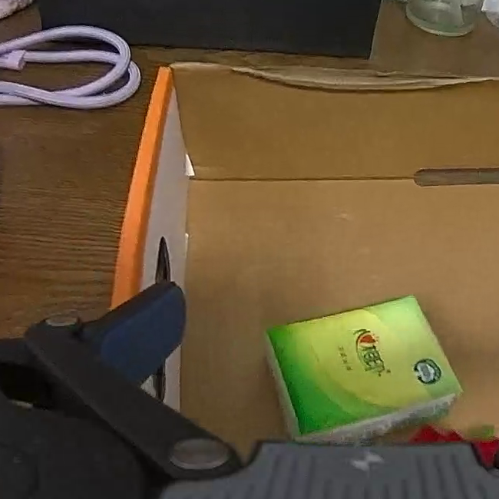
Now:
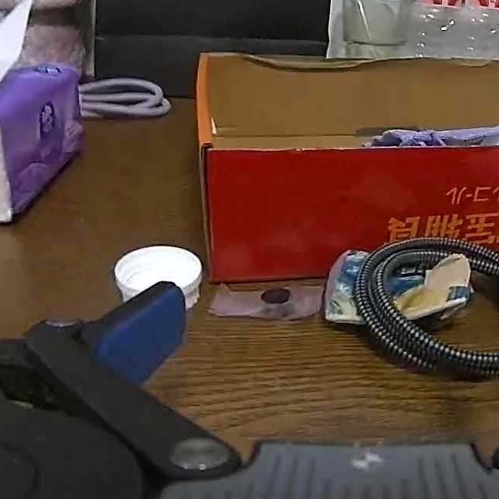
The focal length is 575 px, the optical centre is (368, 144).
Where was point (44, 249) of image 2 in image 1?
out of view
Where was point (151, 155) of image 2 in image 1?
[92, 227]
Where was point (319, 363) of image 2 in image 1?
out of view
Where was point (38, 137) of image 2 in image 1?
out of view
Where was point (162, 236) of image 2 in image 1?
hidden
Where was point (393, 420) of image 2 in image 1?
out of view
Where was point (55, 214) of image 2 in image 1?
out of view
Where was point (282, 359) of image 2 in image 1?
out of view
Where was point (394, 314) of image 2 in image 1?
out of view
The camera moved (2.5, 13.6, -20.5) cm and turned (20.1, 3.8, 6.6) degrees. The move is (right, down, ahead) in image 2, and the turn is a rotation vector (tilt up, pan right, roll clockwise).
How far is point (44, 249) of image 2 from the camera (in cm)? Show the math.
Match in image 1: out of view, so can't triangulate
Estimated depth ≈ 28.0 cm
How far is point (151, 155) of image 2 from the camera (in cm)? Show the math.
Match in image 1: (92, 227)
Lens distortion: too large to triangulate
Estimated depth ≈ 42.6 cm
